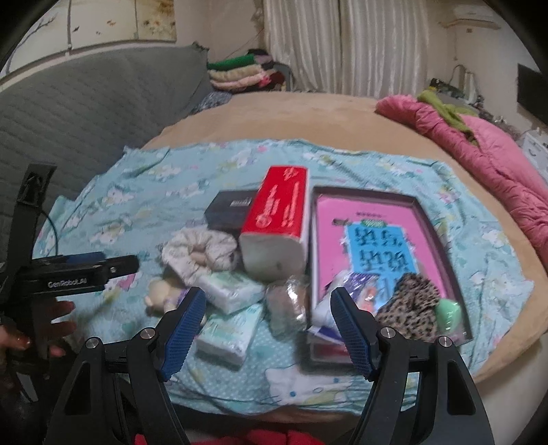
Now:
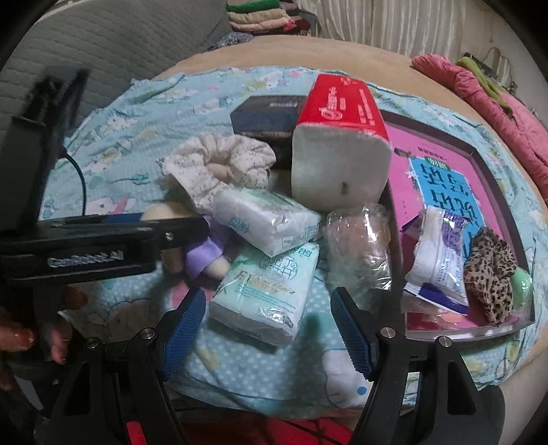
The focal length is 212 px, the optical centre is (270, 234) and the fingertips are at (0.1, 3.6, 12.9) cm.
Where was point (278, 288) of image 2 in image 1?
[233, 331]
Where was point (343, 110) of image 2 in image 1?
[273, 215]
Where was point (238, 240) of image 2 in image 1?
[211, 304]
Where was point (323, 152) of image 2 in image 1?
[260, 248]
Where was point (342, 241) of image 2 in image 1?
[274, 302]
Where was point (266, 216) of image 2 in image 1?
[223, 292]
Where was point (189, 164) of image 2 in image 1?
[179, 255]
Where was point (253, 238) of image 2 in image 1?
[217, 303]
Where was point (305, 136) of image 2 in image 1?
[247, 240]
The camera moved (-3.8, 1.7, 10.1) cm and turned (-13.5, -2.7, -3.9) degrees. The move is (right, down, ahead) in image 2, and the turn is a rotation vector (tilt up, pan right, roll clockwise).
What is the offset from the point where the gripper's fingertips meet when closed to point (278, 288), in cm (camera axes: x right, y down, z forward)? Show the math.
In image 1: (233, 331)
Lens distortion: too large to triangulate
Estimated depth: about 12.3 cm
Right of the camera = (x - centre x) * depth / focal length = (278 - 270) * 12.3 / 212 = 0.5 cm
Down from the camera = (y - centre y) * depth / focal length = (288 - 234) * 12.3 / 212 = 3.1 cm
Offset = (right, down, depth) - fingertips = (0.5, 3.1, 12.3) - (0.1, 3.6, 12.9) = (0.4, -0.5, -0.6) cm
Is that point where the fingertips would close? yes
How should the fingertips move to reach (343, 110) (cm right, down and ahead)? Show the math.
In image 1: (273, 215)
Lens distortion: too large to triangulate
Estimated depth: about 13.8 cm
Right of the camera: about 5.8 cm
Down from the camera: about -9.7 cm
Offset = (right, down, depth) - fingertips = (5.8, -9.7, 13.8) - (0.1, 3.6, 12.9) = (5.7, -13.3, 0.9) cm
Is that point where the fingertips would close? no
